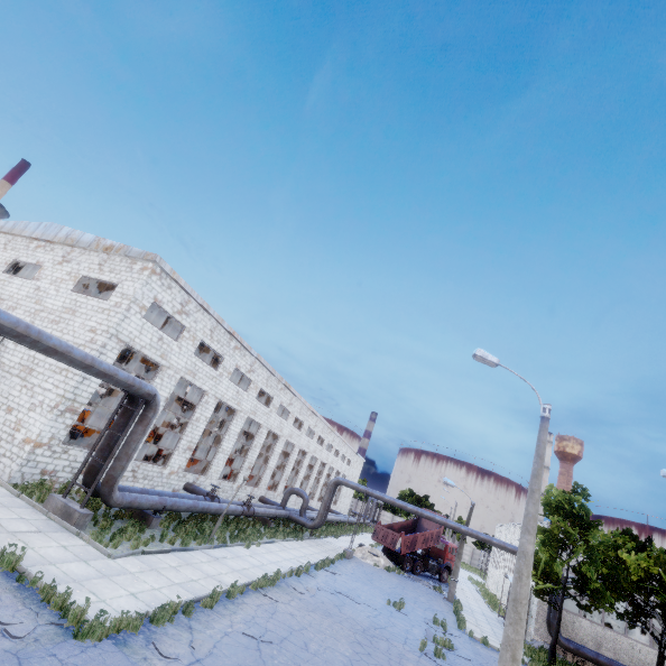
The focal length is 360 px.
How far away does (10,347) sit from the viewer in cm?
1790

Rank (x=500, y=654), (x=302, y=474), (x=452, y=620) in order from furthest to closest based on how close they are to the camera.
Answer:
(x=302, y=474) → (x=452, y=620) → (x=500, y=654)

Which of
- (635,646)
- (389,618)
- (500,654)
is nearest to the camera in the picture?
(500,654)

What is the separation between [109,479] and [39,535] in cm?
261

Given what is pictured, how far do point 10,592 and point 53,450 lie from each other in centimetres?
946

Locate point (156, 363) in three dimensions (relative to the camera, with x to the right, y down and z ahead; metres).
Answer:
(-9.77, 1.74, 19.78)

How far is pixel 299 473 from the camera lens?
42275 mm

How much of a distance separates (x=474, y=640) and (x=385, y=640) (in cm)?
899

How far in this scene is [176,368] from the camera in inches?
827

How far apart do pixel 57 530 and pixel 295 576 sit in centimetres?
1068

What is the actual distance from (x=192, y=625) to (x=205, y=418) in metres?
15.9

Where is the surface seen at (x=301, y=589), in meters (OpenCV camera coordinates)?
(-1.42, 11.35, 15.79)

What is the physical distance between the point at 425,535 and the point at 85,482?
30579 millimetres

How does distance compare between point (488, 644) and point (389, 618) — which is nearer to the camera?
point (389, 618)

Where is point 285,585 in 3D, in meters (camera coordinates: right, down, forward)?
(-2.08, 11.03, 15.54)

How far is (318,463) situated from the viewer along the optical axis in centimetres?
4772

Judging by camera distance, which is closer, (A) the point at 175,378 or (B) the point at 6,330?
(B) the point at 6,330

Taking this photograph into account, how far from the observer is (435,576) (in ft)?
124

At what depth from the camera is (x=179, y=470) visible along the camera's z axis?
23151 millimetres

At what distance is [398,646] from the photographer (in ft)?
45.6

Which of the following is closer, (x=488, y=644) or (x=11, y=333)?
(x=11, y=333)

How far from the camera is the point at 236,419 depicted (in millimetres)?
27765

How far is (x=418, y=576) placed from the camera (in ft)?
110
